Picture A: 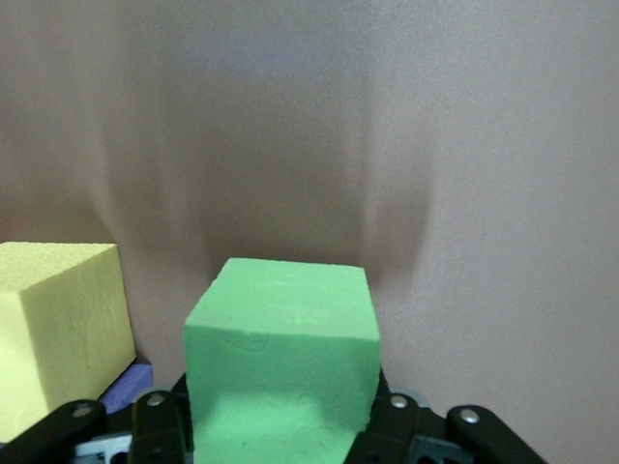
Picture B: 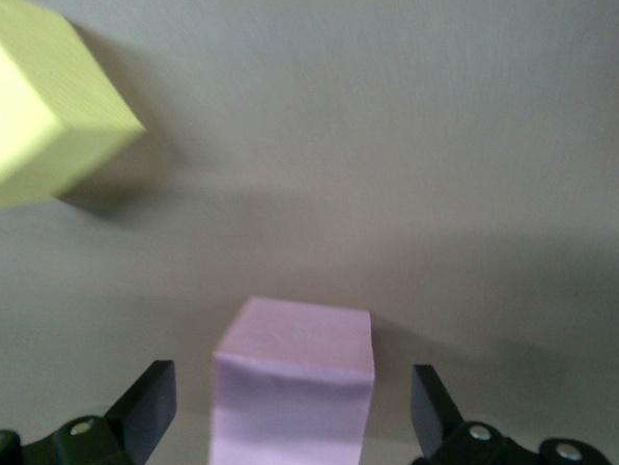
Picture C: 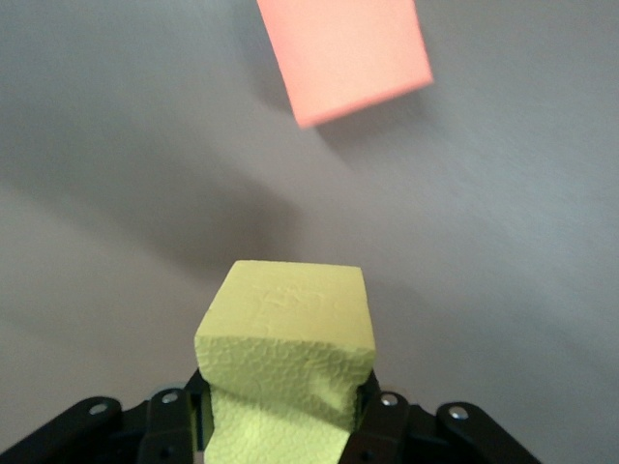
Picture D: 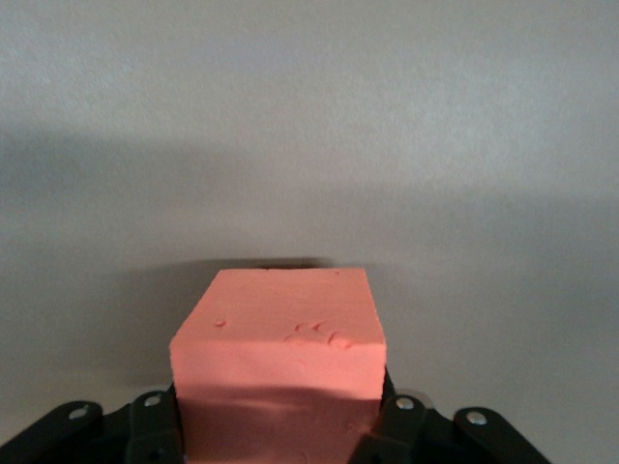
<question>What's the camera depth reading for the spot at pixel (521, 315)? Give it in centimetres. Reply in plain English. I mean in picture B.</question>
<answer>Maybe 19.6cm.</answer>
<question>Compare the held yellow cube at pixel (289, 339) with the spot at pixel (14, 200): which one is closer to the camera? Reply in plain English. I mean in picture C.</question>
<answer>The held yellow cube at pixel (289, 339) is closer.</answer>
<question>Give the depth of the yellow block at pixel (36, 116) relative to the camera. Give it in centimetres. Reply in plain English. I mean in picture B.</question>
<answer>It's about 13.7cm away.</answer>
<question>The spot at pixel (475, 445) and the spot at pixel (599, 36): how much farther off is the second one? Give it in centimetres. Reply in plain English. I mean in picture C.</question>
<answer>It's 10.9cm deeper.</answer>
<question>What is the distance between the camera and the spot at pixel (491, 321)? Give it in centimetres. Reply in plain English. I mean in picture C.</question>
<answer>The camera is 25.9cm from the spot at pixel (491, 321).</answer>
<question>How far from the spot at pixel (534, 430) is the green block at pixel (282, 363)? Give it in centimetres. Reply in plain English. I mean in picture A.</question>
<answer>I get 15.7cm.</answer>
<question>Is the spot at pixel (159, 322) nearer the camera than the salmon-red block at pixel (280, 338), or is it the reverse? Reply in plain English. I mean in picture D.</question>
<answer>Pretty sure it's the salmon-red block at pixel (280, 338).</answer>
